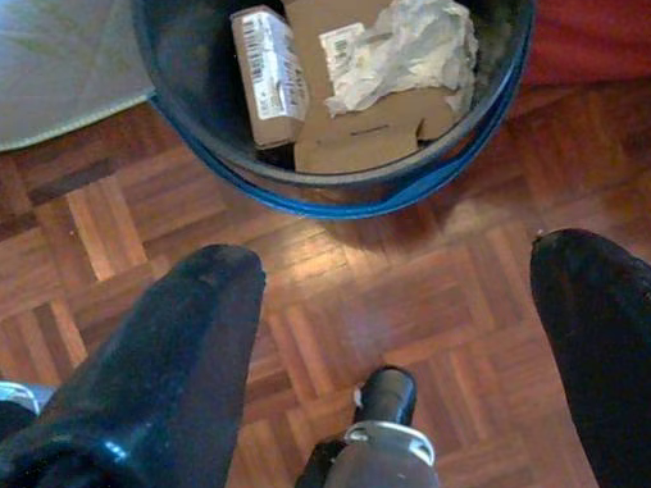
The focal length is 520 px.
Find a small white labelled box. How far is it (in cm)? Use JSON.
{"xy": [269, 78], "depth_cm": 48.3}
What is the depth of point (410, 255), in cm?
65.7
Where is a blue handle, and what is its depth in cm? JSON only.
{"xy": [350, 210], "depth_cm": 46.8}
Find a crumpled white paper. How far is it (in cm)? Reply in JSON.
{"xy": [405, 51], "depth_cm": 46.8}
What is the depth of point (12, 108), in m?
0.580
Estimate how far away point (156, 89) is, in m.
0.380
